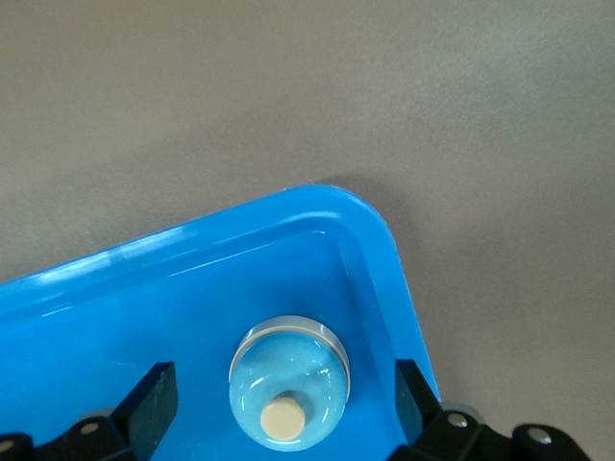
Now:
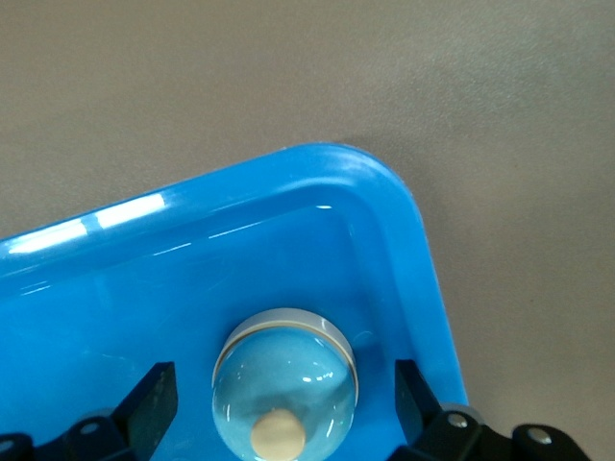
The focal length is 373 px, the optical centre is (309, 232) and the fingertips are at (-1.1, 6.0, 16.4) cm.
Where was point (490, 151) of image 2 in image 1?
[456, 183]
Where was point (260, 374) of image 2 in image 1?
[268, 370]
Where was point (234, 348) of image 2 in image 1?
[246, 349]
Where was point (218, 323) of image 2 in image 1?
[233, 330]
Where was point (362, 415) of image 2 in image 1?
[355, 406]
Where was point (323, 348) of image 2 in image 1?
[320, 348]
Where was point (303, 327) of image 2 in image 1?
[303, 331]
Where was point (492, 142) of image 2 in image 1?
[457, 176]
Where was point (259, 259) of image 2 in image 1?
[265, 276]
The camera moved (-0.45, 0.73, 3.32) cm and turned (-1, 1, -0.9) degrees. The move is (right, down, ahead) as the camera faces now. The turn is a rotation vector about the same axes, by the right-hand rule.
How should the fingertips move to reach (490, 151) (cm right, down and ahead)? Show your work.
In image 1: (456, 183)
Lens distortion: small
Corrected for the turn = (456, 183) rotated by (1, -1, 0.9) degrees = (450, 179)
Disparity in x = 450 - 490 = -40 px
Pixels from centre = 450 - 309 = 141 px
Depth = (focal length · move right - pixels from centre · move ahead) / disparity = (373 · (-0.45) - 141 · 3.32) / (-40) = (-167.85 - 468.12) / (-40) = -635.97 / (-40) = 15.9 cm
Right of the camera = (x - centre x) · depth / focal length = (490 - 309) · 15.9 / 373 = 7.7 cm
Down from the camera = (y - centre y) · depth / focal length = (151 - 232) · 15.9 / 373 = -3.5 cm
Offset = (right, down, depth) - fingertips = (7.7, -3.5, 15.9) - (-1.1, 6.0, 16.4) = (8.8, -9.5, -0.5) cm
Between the fingers? no
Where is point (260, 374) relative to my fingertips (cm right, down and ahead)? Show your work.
In image 1: (268, 370)
Lens distortion: small
Corrected for the turn = (268, 370) rotated by (1, -1, 0.9) degrees = (260, 362)
Disparity in y = 362 - 374 = -12 px
Pixels from centre = 362 - 232 = 130 px
Depth = (focal length · move down - pixels from centre · move ahead) / disparity = (373 · 0.73 - 130 · 3.32) / (-12) = (272.29 - 431.6) / (-12) = -159.31 / (-12) = 13.3 cm
Right of the camera = (x - centre x) · depth / focal length = (260 - 309) · 13.3 / 373 = -1.7 cm
Down from the camera = (y - centre y) · depth / focal length = (374 - 232) · 13.3 / 373 = 5.1 cm
Offset = (right, down, depth) - fingertips = (-1.7, 5.1, 13.3) - (-1.1, 6.0, 16.4) = (-0.6, -0.9, -3.1) cm
Between the fingers? maybe
